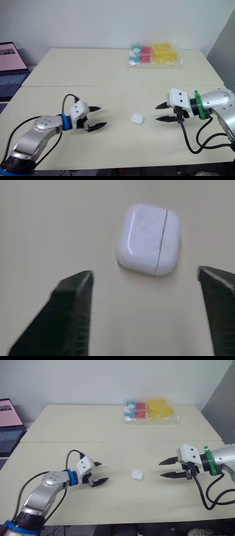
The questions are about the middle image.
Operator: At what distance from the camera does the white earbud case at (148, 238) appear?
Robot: 20.7 centimeters
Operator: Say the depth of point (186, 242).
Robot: 23.2 centimeters
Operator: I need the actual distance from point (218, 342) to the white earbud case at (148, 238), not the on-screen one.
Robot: 12.9 centimeters
